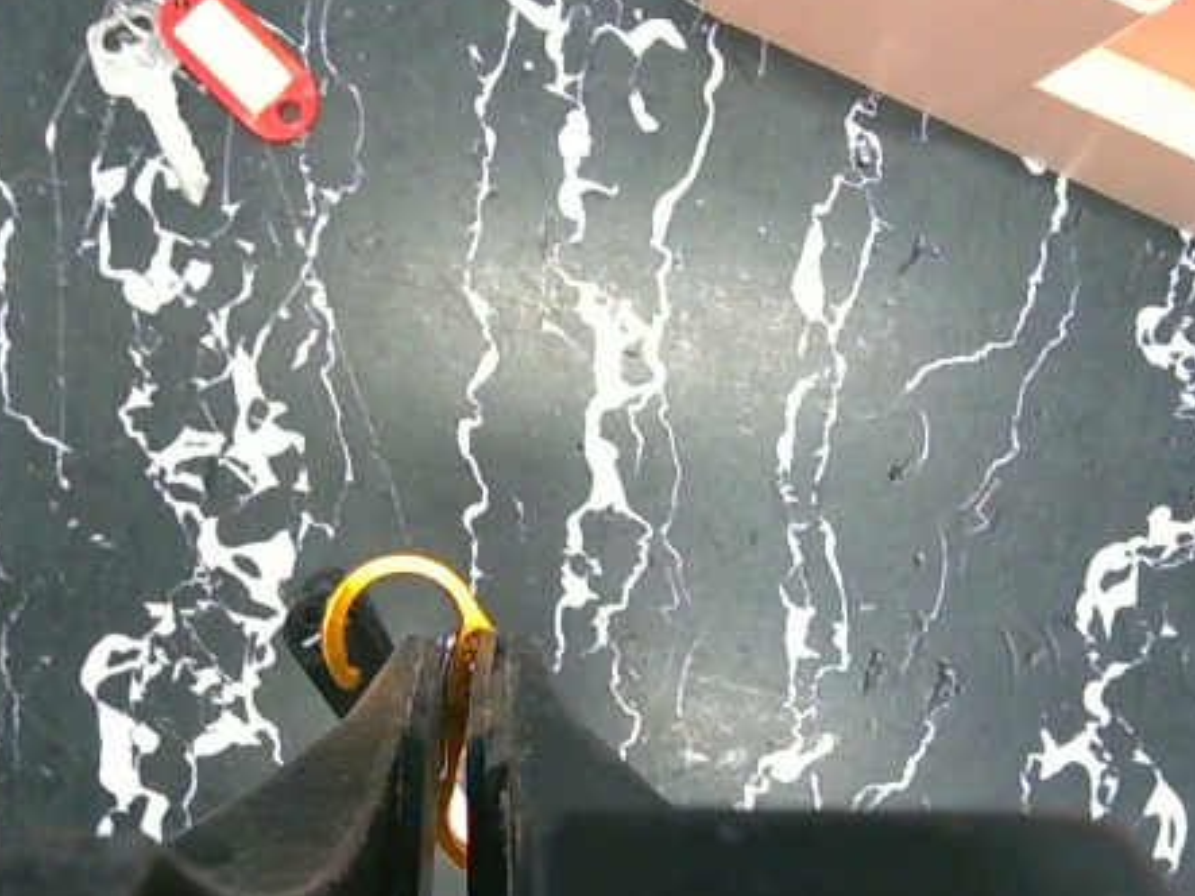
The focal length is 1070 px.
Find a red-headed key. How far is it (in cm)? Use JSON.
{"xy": [211, 31], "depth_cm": 28.1}
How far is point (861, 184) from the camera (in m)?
0.291
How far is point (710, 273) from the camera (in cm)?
29.4
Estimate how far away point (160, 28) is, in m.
0.280
